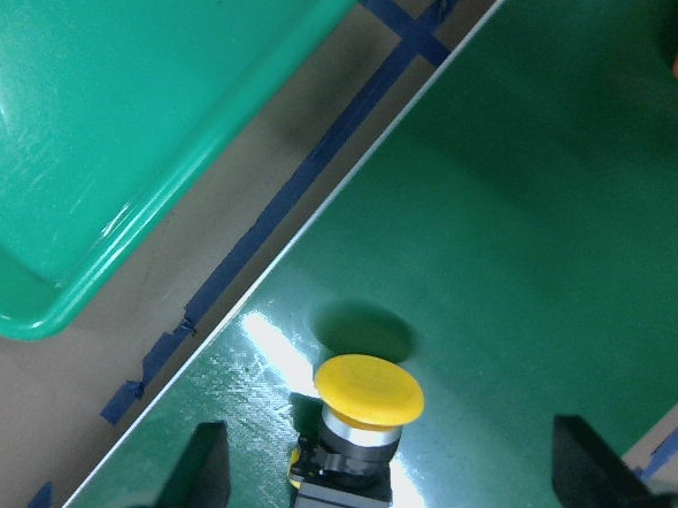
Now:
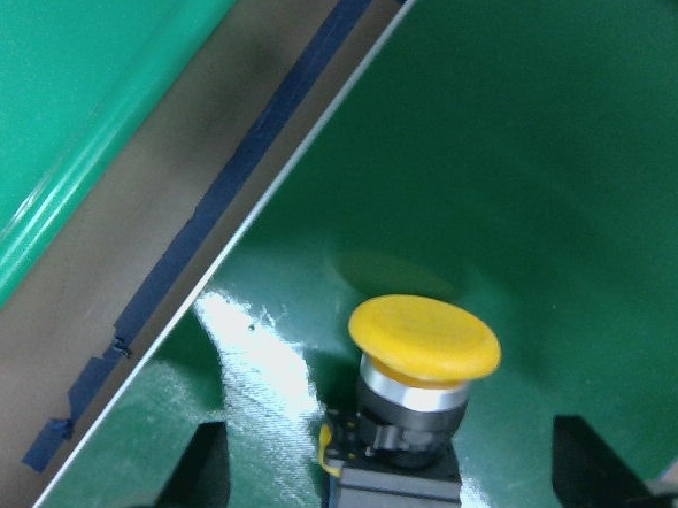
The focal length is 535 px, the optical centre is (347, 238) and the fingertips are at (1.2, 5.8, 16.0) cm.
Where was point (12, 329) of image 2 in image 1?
[104, 305]
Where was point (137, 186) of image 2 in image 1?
[213, 198]
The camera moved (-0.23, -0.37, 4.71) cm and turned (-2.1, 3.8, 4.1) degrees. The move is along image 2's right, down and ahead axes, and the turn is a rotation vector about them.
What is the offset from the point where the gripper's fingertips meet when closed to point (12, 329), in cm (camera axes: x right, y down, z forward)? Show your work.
Match in image 1: (104, 305)
Lens distortion: small
Corrected for the turn = (104, 305) rotated by (2.1, -3.8, -4.1) degrees = (66, 306)
Disparity in x = 66 − 12 = 54 px
Pixels from centre = 66 − 347 = -281 px
Depth = (focal length × move right − pixels from centre × move ahead) ÷ disparity = (535 × (-0.23) − (-281) × 4.71) ÷ 54 = (-123.05 − (-1323.51)) ÷ 54 = 1200.46 ÷ 54 = 22.2 cm
Right of the camera = (x − centre x) × depth ÷ focal length = (12 − 347) × 22.2 ÷ 535 = -13.9 cm
Down from the camera = (y − centre y) × depth ÷ focal length = (329 − 238) × 22.2 ÷ 535 = 3.8 cm
From the fingertips = (right, down, depth) − fingertips = (-13.9, 3.8, 22.2) − (1.2, 5.8, 16.0) = (-15.1, -2.0, 6.2) cm
Between the fingers? no
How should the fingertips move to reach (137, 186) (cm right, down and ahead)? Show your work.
Match in image 1: (213, 198)
Lens distortion: small
Corrected for the turn = (213, 198) rotated by (2.1, -3.8, -4.1) degrees = (171, 188)
Disparity in x = 171 − 137 = 34 px
Pixels from centre = 171 − 347 = -176 px
Depth = (focal length × move right − pixels from centre × move ahead) ÷ disparity = (535 × (-0.23) − (-176) × 4.71) ÷ 34 = (-123.05 − (-828.96)) ÷ 34 = 705.91 ÷ 34 = 20.8 cm
Right of the camera = (x − centre x) × depth ÷ focal length = (137 − 347) × 20.8 ÷ 535 = -8.2 cm
Down from the camera = (y − centre y) × depth ÷ focal length = (186 − 238) × 20.8 ÷ 535 = -2.0 cm
From the fingertips = (right, down, depth) − fingertips = (-8.2, -2.0, 20.8) − (1.2, 5.8, 16.0) = (-9.4, -7.8, 4.8) cm
Between the fingers? no
